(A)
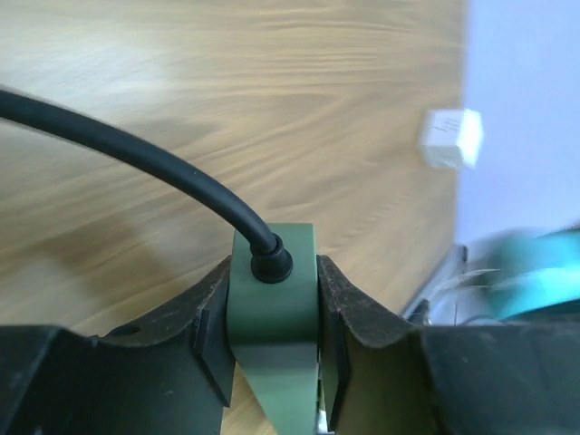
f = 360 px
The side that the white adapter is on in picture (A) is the right.
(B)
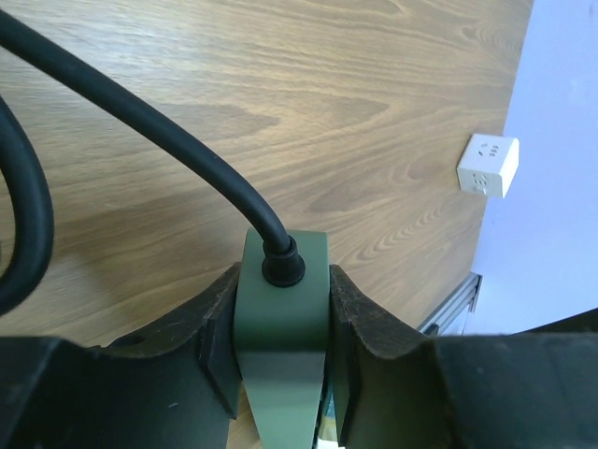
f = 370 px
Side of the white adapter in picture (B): right.
